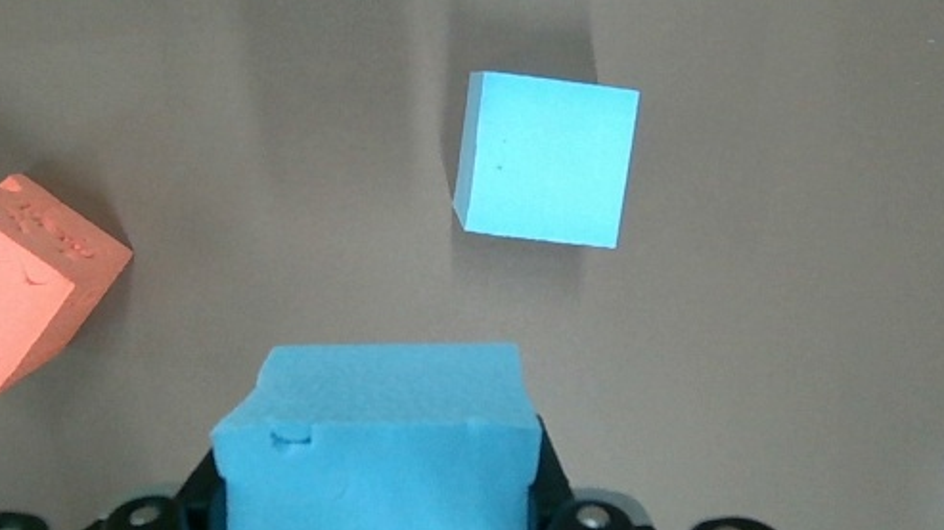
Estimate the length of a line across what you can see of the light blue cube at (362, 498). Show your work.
True size ≈ 5.5 cm
Edge pixels: (226, 498), (542, 498)
Size in pixels = 542 − 226 = 316 px
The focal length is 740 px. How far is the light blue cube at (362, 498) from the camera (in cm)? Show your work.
Depth = focal length × true size / size in pixels = 740 × 5.5 / 316 = 12.9 cm
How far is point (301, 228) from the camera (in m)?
0.343
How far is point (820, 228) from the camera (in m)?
0.353
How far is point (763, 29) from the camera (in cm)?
33.7
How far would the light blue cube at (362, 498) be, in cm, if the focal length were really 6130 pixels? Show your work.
Depth = focal length × true size / size in pixels = 6130 × 5.5 / 316 = 106.7 cm
